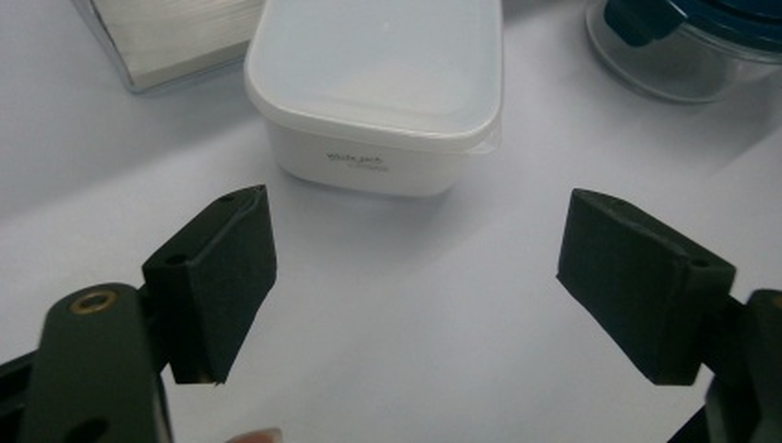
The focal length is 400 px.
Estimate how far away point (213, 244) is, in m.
0.08
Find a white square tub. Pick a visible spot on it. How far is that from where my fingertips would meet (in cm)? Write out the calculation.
Where the fingertips would meet: at (426, 228), depth ~ 11.2 cm
White square tub: at (379, 83), depth ~ 17.0 cm
Ahead = object depth - fingertip depth = 17.0 - 11.2 = 5.8 cm
Right of the fingertips ~ -1.5 cm
Down from the fingertips ~ -6.0 cm
Distance = sqrt(ahead**2 + right**2 + down**2) = sqrt(5.8**2 + (-1.5)**2 + (-6.0)**2) = 8.5 cm
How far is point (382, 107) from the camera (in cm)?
16.5
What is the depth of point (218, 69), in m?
0.24
